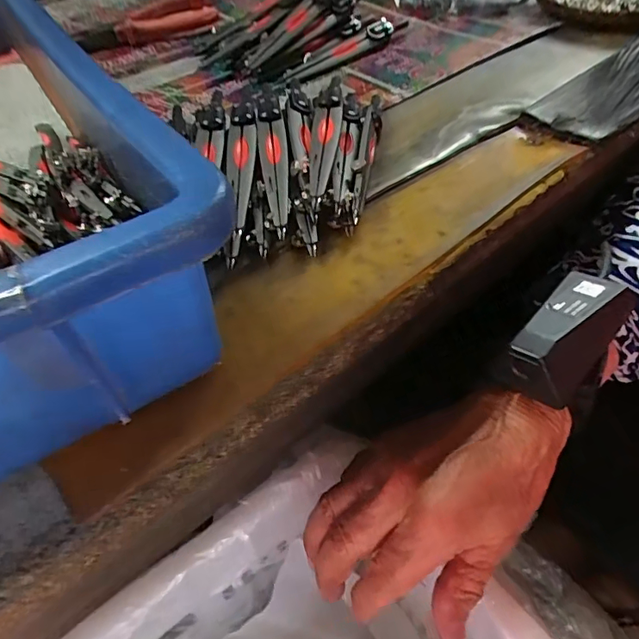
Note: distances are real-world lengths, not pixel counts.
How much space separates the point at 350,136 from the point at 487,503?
0.20 m

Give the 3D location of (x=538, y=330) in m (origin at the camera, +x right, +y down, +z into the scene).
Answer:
(0.094, 0.005, 0.210)

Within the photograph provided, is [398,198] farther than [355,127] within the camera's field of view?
No

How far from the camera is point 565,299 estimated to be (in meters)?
0.22

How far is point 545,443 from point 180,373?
0.17 meters

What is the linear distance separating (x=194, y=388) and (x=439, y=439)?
128 millimetres

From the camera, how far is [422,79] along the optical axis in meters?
0.34

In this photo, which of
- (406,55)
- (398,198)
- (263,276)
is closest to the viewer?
(263,276)

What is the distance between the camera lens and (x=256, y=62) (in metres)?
0.35

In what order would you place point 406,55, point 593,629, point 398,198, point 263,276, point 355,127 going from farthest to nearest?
point 406,55, point 593,629, point 355,127, point 398,198, point 263,276

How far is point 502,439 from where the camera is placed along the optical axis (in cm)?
22.9

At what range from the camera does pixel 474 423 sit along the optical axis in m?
0.24

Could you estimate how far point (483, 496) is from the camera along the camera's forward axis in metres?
0.21

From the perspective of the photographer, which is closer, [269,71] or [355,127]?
[355,127]

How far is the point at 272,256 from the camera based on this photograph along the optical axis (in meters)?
0.22

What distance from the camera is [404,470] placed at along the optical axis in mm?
226

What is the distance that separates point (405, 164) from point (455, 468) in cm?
15.7

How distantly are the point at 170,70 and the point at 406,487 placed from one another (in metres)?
0.35

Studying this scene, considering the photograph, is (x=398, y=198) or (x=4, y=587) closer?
(x=4, y=587)

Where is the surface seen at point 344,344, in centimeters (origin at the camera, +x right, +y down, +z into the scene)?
(1.0, 1.0, 19.2)

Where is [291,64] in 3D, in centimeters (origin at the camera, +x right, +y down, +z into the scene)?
(-2.0, -18.2, 34.9)

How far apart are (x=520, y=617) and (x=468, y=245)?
0.17 meters

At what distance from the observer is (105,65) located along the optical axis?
387 millimetres
